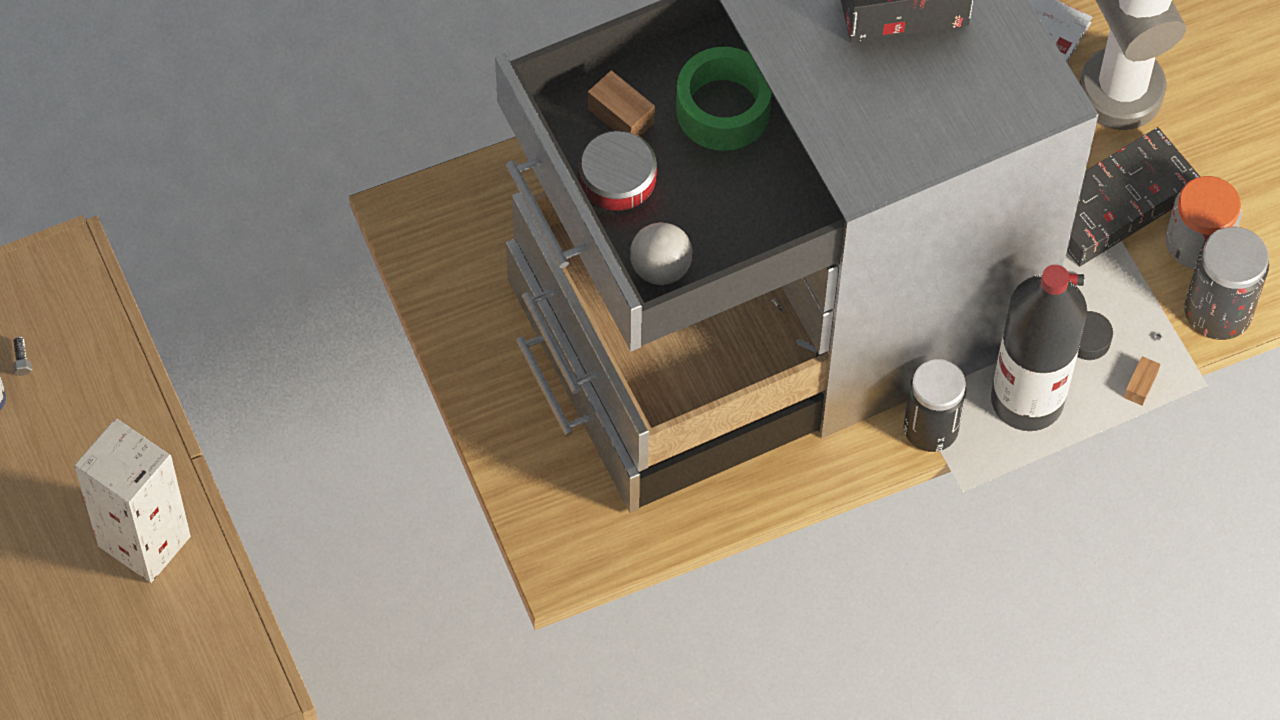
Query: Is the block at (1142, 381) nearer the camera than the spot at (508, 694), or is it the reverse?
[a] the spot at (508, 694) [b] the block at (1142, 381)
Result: b
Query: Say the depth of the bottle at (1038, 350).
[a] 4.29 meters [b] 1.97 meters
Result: a
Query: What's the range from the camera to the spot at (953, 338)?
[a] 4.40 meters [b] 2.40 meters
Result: a
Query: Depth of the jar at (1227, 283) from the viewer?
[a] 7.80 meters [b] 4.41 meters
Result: b
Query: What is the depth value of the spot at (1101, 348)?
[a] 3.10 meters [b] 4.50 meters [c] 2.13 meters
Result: b
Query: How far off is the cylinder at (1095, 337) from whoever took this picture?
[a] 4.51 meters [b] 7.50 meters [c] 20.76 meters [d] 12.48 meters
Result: a
